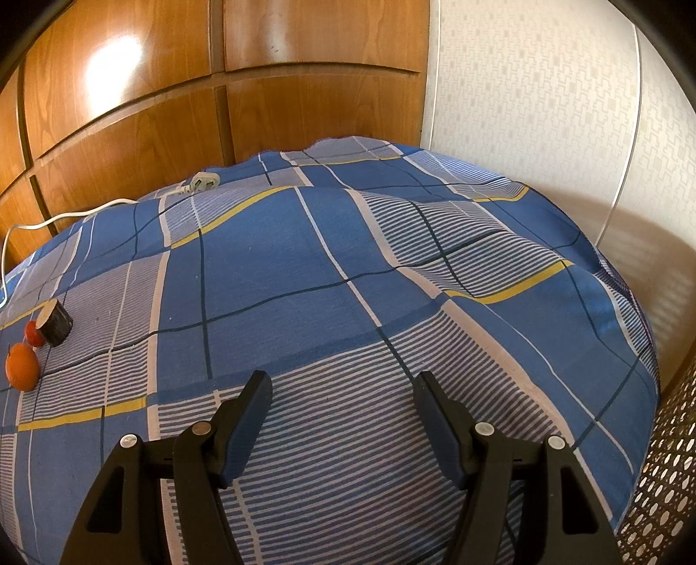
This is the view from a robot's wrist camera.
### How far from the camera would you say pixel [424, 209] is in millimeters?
184

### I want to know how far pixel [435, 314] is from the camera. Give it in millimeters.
143

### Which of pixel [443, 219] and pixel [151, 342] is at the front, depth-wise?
pixel [151, 342]

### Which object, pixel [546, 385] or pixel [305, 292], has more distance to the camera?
pixel [305, 292]

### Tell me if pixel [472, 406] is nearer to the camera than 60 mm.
nope

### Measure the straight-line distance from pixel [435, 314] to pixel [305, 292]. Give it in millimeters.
78

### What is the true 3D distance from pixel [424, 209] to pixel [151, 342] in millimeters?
208

